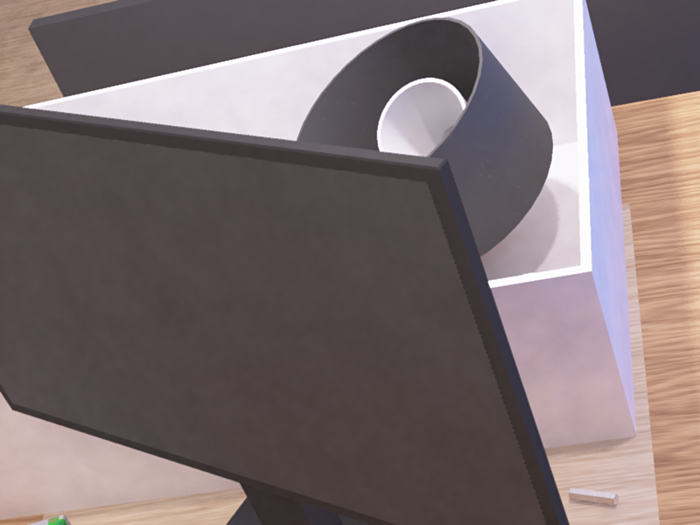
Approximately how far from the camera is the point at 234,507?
1138mm

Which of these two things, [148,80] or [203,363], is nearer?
[203,363]

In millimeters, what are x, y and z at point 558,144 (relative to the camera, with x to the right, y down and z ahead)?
(205, -116, 1372)

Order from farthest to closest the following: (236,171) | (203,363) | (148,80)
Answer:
(148,80)
(203,363)
(236,171)

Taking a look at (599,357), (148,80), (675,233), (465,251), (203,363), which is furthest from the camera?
(148,80)

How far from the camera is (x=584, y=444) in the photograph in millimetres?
1072

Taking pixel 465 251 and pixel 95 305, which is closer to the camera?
pixel 465 251

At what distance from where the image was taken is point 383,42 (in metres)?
1.25

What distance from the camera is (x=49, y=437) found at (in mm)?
1136

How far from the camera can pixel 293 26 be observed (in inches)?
59.28

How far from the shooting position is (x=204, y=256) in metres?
0.78

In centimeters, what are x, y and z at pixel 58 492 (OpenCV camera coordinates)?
(-24.7, 19.4, 118.1)

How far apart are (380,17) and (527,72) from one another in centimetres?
22.6

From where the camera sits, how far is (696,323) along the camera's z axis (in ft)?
3.72

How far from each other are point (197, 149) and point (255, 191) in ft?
0.12

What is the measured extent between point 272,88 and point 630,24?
38.3 centimetres

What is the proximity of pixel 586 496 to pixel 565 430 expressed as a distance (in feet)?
0.20

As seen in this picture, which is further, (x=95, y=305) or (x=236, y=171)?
(x=95, y=305)

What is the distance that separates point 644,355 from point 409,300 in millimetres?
472

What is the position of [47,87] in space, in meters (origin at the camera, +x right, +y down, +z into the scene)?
(-0.841, -0.486, 3.883)

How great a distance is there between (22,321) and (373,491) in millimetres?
288

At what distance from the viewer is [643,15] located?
1438 millimetres

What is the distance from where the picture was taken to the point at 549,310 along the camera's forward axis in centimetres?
98.8
